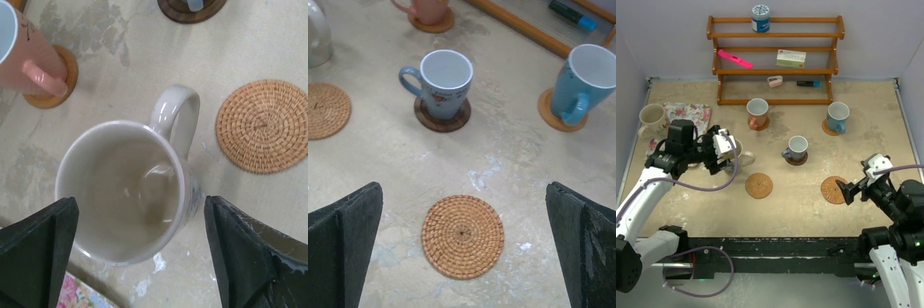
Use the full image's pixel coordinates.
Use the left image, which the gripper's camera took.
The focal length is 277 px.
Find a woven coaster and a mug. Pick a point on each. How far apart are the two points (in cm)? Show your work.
Woven coaster: pixel (267, 126), depth ≈ 28.0 cm
Mug: pixel (120, 192), depth ≈ 26.6 cm
Gap in the image plane ≈ 16.2 cm
Depth gap = 28.0 − 26.6 = 1.4 cm
Straight-line distance = √(gap in the image plane² + depth gap²) = √(16.2² + 1.4²) = 16.3 cm
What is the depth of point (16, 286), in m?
0.084
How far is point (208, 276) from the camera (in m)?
0.283
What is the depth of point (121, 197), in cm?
26.7
